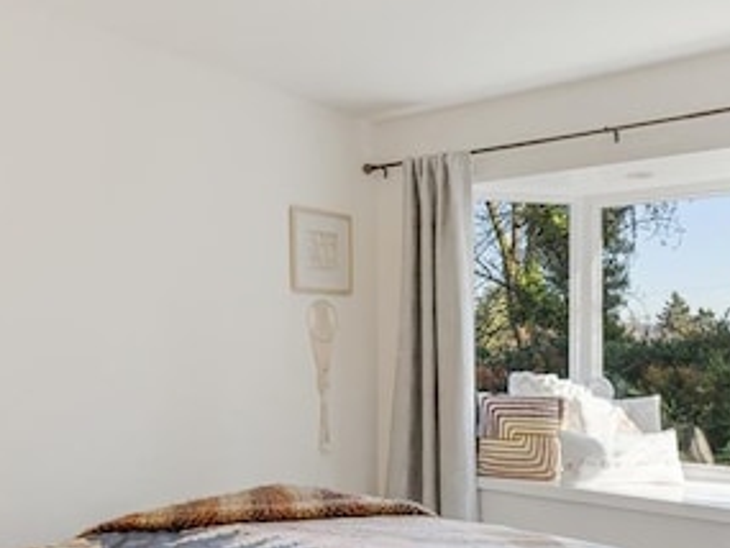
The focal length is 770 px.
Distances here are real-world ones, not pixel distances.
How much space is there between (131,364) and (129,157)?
78 centimetres

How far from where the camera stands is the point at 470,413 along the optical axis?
3565 millimetres

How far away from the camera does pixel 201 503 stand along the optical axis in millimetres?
2465

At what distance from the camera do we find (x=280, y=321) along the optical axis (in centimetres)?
358

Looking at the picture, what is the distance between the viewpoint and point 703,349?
3480 mm

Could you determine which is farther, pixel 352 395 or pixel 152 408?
pixel 352 395

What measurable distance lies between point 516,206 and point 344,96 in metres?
1.08

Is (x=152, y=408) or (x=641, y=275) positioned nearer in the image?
(x=152, y=408)

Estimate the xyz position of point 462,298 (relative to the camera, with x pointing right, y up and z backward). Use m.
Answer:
(0.47, -0.12, -3.61)

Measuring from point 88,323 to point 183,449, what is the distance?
2.06 ft

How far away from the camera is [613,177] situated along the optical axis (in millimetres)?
3694

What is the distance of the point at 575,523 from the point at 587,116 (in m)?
1.83

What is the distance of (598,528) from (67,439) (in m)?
2.17

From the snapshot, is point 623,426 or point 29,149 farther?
point 623,426

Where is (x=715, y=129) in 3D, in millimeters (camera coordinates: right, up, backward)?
(1401, 575, -2950)

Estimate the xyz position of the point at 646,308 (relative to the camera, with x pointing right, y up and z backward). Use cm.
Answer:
(142, -17, -372)

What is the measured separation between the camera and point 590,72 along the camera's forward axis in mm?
3269

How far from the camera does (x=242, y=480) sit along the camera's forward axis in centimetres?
336

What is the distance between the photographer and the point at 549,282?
13.2 feet

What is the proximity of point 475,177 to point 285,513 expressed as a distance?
6.43 feet

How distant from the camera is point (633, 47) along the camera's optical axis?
117 inches
